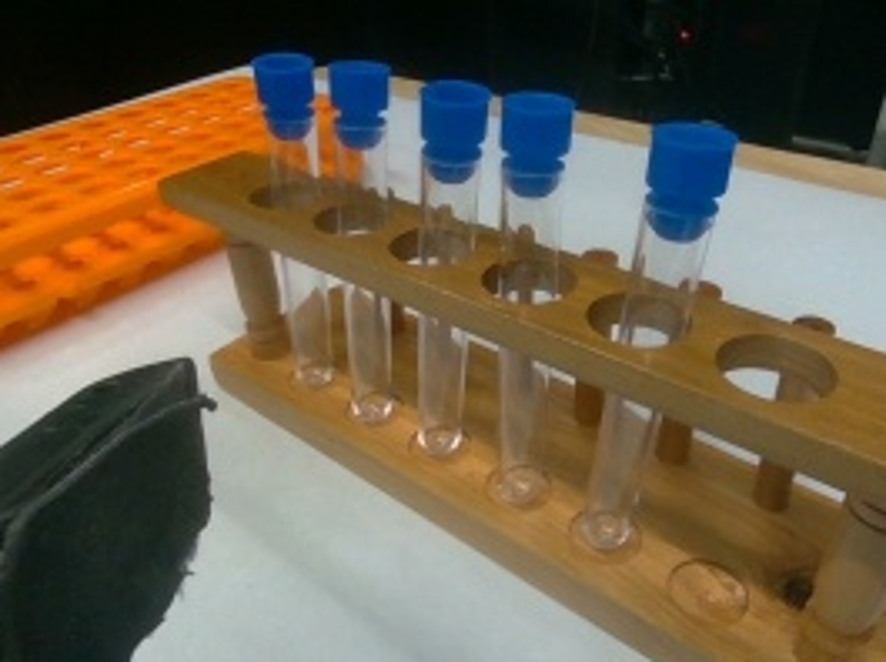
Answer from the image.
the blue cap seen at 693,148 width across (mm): 14
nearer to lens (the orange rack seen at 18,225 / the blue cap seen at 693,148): blue cap
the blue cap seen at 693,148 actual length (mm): 21
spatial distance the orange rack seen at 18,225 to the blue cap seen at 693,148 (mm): 287
